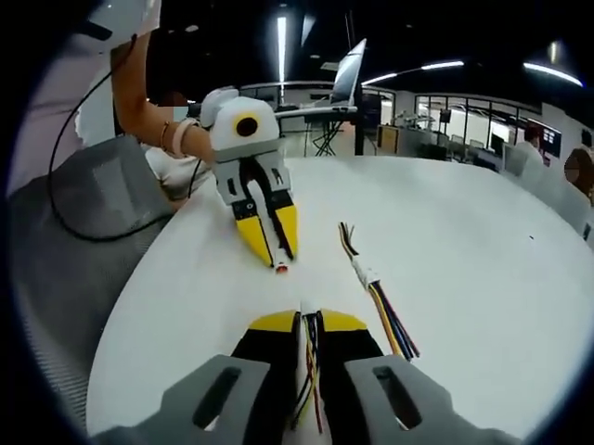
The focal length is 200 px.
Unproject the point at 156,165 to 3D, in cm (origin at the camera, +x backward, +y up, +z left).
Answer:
(-60.1, 23.4, 59.1)

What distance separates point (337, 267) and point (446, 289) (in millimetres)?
104

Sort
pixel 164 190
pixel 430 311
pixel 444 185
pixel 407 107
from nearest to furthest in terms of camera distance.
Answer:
pixel 430 311 → pixel 444 185 → pixel 164 190 → pixel 407 107

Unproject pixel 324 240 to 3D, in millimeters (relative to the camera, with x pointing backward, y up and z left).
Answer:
(-201, -18, -23)

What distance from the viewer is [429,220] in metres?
0.228

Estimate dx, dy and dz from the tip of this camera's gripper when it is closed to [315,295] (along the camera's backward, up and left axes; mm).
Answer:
(-13, 1, 2)

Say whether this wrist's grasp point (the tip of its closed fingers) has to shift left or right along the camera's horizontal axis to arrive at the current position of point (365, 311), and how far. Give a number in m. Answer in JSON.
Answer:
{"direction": "right", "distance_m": 0.034}

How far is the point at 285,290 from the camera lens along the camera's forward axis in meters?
0.145

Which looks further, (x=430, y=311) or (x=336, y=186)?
(x=336, y=186)

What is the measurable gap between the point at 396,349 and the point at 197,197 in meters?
0.371

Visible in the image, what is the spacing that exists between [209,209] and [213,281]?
16.2 cm

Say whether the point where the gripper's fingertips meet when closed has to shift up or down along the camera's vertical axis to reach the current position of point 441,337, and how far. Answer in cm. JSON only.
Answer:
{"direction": "down", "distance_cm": 2.5}

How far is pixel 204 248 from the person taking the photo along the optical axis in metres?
0.193

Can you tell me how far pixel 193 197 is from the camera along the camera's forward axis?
1.091ft

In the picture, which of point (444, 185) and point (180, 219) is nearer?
point (180, 219)

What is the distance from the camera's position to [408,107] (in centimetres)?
465.8

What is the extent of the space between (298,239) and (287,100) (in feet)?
19.979

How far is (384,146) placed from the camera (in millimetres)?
4264

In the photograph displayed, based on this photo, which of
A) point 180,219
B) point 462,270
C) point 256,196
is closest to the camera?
point 462,270

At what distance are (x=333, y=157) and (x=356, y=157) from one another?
75mm

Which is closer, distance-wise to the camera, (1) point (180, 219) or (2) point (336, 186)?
(1) point (180, 219)

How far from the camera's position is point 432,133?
366.5cm

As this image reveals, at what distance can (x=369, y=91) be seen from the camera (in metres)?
4.761

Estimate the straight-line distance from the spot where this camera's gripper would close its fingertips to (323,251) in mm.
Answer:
65

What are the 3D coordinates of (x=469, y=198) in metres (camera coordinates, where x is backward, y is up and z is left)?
(-0.294, 0.051, -0.347)

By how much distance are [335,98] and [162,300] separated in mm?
797

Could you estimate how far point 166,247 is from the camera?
195 mm
